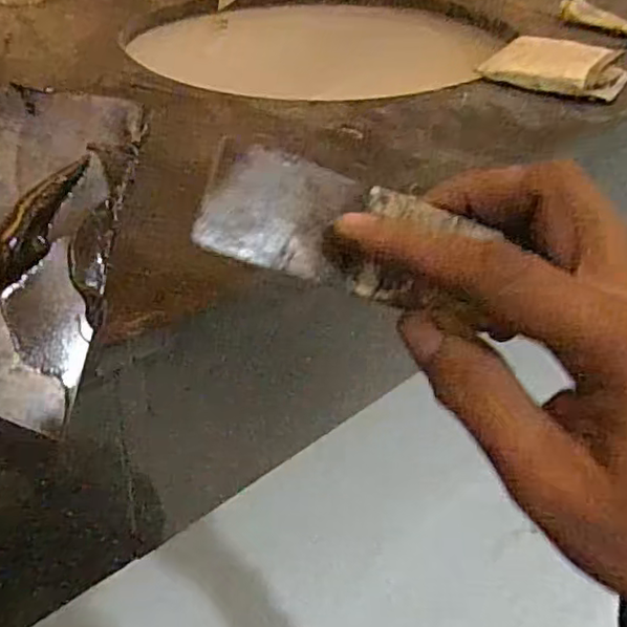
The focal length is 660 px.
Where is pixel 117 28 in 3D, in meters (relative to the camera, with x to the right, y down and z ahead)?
(-0.195, -0.283, 0.628)

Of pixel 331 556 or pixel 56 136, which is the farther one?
pixel 331 556

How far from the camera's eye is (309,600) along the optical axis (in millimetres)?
1020

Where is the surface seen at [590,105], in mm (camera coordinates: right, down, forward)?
(224, -170, 550)

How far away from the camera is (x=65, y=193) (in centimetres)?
20.1

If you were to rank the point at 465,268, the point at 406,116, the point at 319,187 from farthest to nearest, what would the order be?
1. the point at 406,116
2. the point at 319,187
3. the point at 465,268

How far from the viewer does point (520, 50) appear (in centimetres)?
58.6

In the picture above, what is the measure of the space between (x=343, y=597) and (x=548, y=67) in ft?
2.58

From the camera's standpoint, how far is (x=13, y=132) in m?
0.20

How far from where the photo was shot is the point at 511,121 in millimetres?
499

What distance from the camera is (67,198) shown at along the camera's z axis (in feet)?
0.66

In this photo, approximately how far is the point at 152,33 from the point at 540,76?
0.38 meters

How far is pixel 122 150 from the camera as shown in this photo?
0.21m

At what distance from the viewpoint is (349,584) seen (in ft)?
3.30

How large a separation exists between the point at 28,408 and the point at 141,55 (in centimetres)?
51.8

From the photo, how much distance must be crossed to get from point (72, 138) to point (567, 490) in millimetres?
183

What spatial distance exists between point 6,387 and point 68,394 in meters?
0.02

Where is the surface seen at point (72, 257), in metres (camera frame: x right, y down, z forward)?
(-0.075, -0.018, 0.198)

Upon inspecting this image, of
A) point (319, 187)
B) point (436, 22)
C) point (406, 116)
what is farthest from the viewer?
point (436, 22)

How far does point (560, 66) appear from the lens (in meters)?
0.55

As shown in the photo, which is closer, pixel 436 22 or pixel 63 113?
pixel 63 113

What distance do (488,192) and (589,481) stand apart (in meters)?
0.09

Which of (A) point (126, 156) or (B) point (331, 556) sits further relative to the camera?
(B) point (331, 556)
